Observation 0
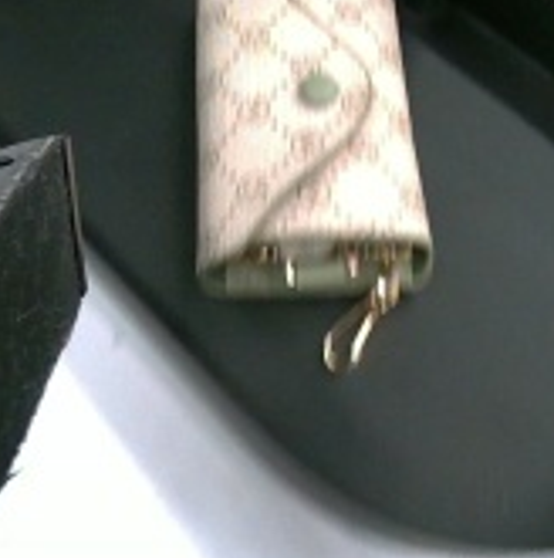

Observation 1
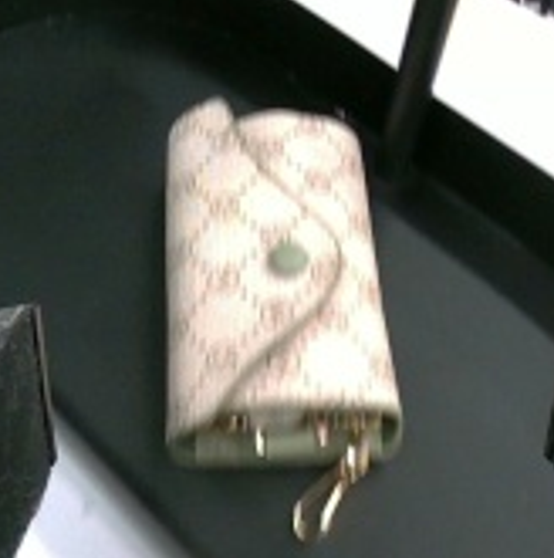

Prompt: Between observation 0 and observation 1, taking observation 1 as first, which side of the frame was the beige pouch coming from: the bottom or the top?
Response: the bottom

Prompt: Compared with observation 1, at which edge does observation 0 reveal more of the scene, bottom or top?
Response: bottom

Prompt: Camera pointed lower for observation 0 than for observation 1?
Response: yes

